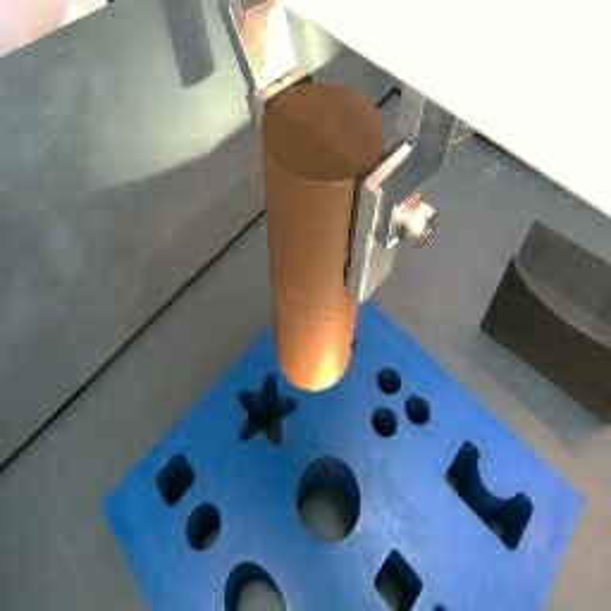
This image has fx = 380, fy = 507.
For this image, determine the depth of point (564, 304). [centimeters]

37.1 cm

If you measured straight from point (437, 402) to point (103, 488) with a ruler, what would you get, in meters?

0.271 m

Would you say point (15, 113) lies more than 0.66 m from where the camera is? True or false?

False

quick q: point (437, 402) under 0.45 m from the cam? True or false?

True

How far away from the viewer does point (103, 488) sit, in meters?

0.303 m

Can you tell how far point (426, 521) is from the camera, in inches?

9.4 in

